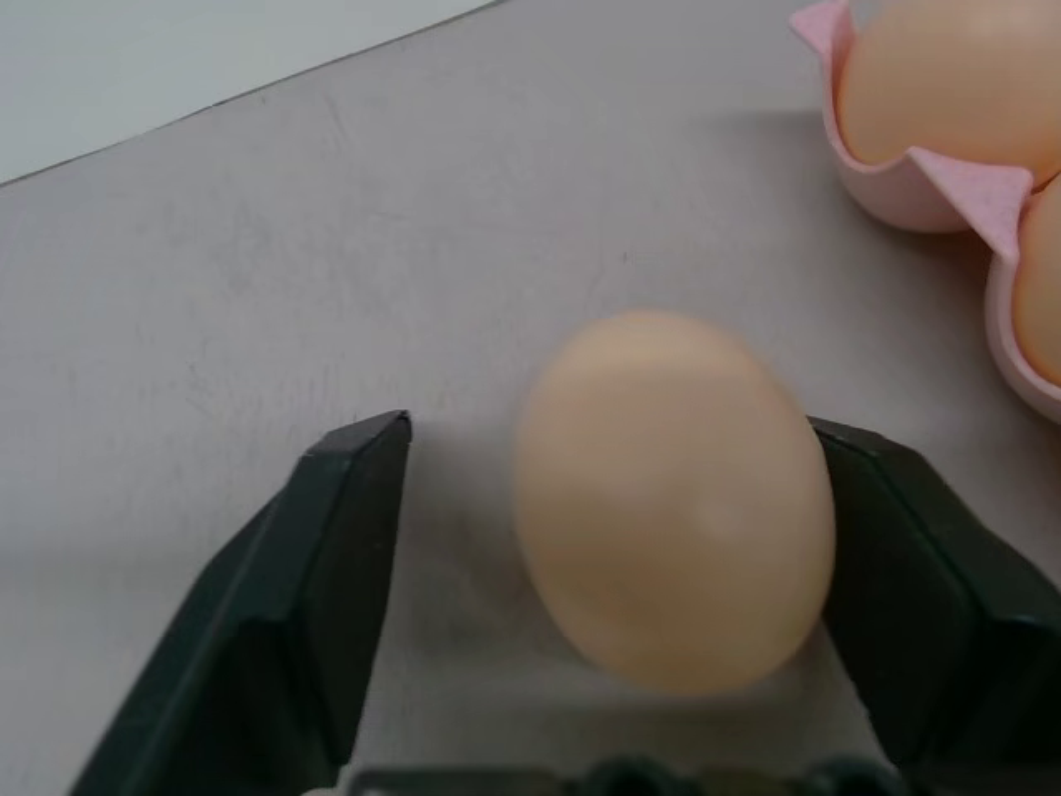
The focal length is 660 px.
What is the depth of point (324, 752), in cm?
6.8
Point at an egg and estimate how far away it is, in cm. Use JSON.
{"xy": [675, 531], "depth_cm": 7.2}
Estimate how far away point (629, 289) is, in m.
0.12
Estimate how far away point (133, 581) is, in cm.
10.0
